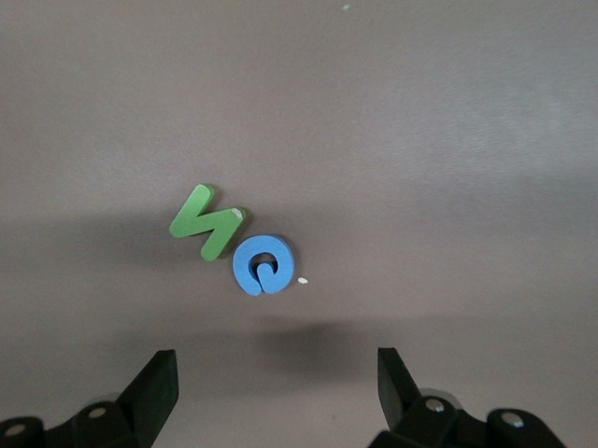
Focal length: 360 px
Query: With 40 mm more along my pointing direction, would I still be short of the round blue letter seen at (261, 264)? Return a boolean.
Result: false
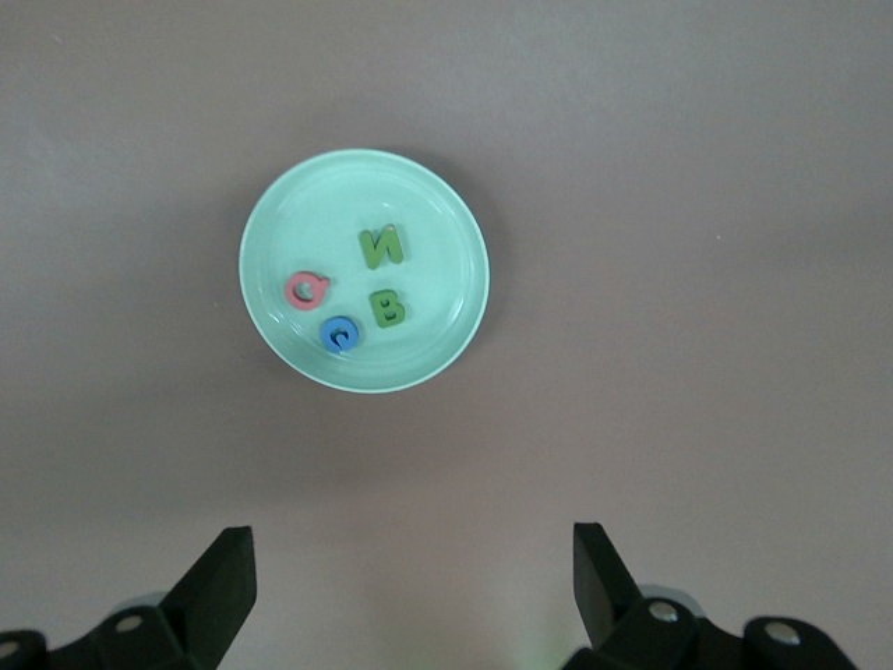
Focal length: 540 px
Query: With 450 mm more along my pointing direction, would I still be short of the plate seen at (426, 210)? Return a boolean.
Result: false
